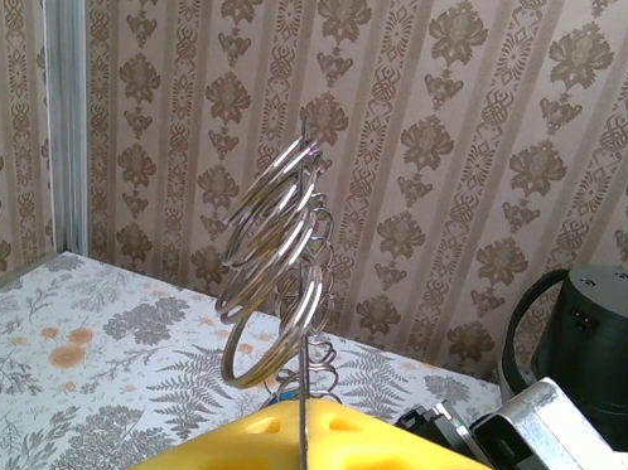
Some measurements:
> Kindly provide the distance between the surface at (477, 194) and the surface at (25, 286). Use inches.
roughly 25.5 inches
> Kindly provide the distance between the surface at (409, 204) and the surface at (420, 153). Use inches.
roughly 2.9 inches
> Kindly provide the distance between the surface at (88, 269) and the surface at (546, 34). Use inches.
roughly 28.1 inches
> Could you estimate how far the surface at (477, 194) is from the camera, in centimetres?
roughly 66.3 centimetres
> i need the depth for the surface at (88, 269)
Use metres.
roughly 0.764 metres
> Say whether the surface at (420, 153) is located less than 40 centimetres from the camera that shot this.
no
